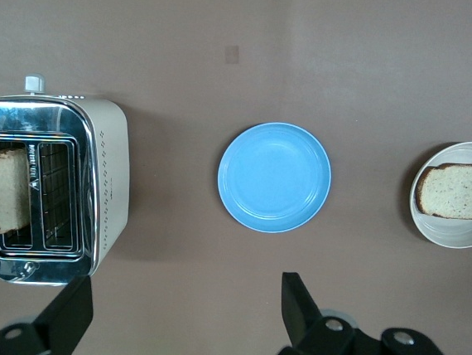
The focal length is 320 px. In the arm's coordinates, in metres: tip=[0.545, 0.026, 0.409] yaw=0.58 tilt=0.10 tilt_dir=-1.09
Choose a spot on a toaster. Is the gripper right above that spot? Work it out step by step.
Toaster: pixel (49, 188)
Spot straight below the gripper: (206, 149)
Offset right in the image: about -0.202 m
Offset up in the image: about -0.020 m
Image right, in the arm's axes = (cos(yaw), sin(yaw)) = (cos(0.58), sin(0.58)) = (0.836, 0.548)
Image up, in the arm's axes = (-sin(yaw), cos(yaw)) = (-0.548, 0.836)
Move = offset right * image right + offset up * image up = -0.202 * (0.836, 0.548) + (-0.020) * (-0.548, 0.836) = (-0.158, -0.127) m
New position = tip + move = (0.545, 0.026) + (-0.158, -0.127) = (0.387, -0.101) m
Distance to move = sqrt((-0.158)^2 + (-0.127)^2) = 0.203 m
Lined up (within 0.02 m)? 0.203 >= 0.02, so no
